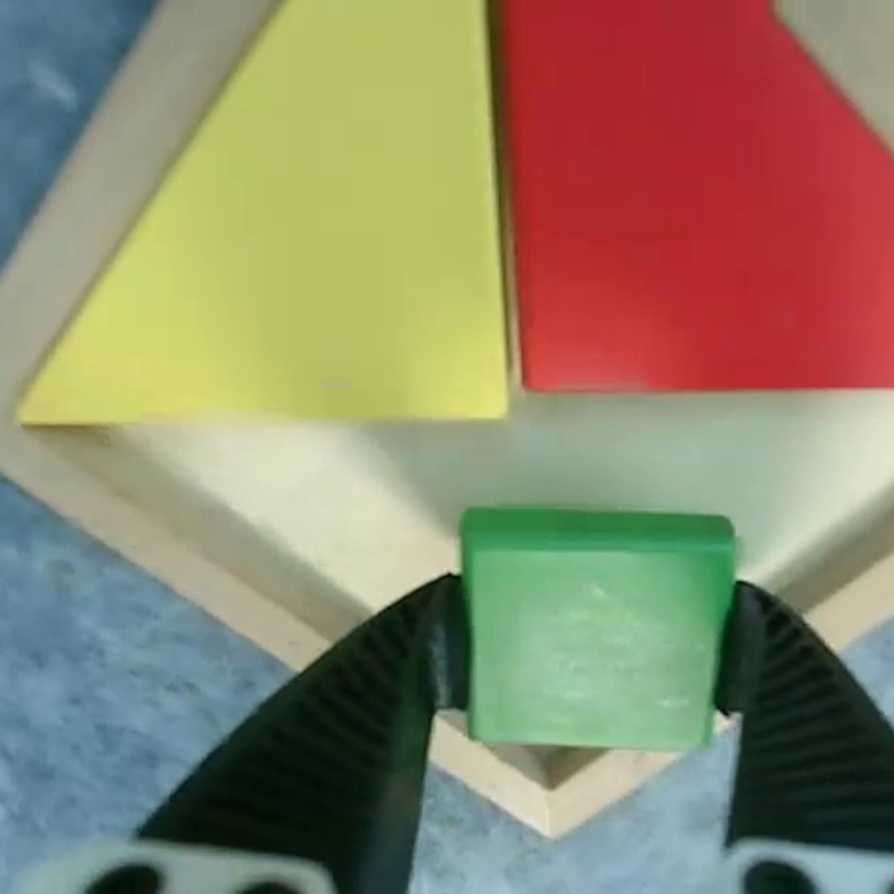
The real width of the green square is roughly 3.4 cm.
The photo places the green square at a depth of 11.2 cm.
